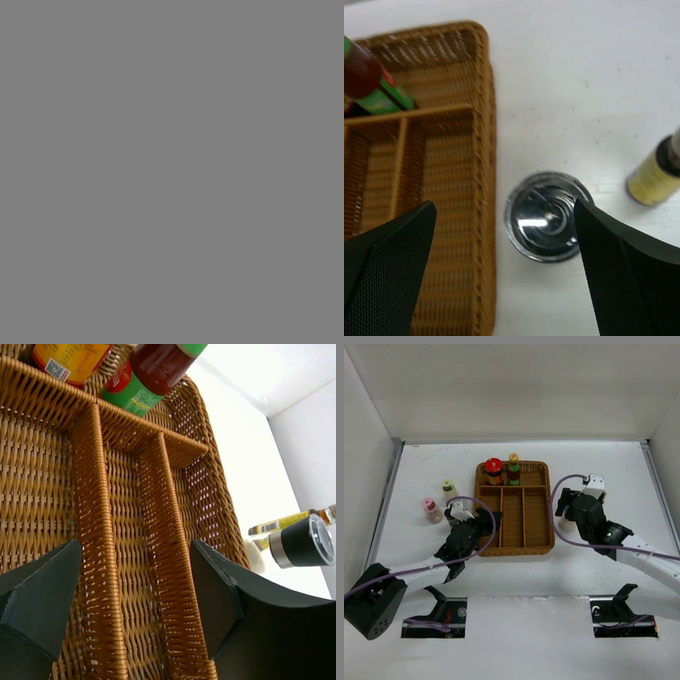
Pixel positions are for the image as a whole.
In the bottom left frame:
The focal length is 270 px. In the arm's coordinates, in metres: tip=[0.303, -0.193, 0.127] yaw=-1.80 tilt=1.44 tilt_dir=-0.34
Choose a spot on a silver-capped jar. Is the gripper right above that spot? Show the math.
Silver-capped jar: at (302, 542)
Where the gripper would land: (54, 585)
Gap right in the picture ≈ 0.237 m
Gap up in the picture ≈ 0.067 m
Picture right, in the arm's axes = (cos(yaw), sin(yaw)) = (cos(-1.80), sin(-1.80)) = (-0.227, -0.974)
Picture up, in the arm's axes = (-sin(yaw), cos(yaw)) = (0.974, -0.227)
Move = gap right × picture right + gap up × picture up = 0.237 × (-0.227, -0.974) + 0.067 × (0.974, -0.227) = (0.011, -0.246) m
Goal = tip + move = (0.303, -0.193) + (0.011, -0.246) = (0.314, -0.439) m
Length of the move = √(0.011² + (-0.246)²) = 0.246 m
Lined up (within 0.02 m)? 0.246 ≥ 0.02, so no
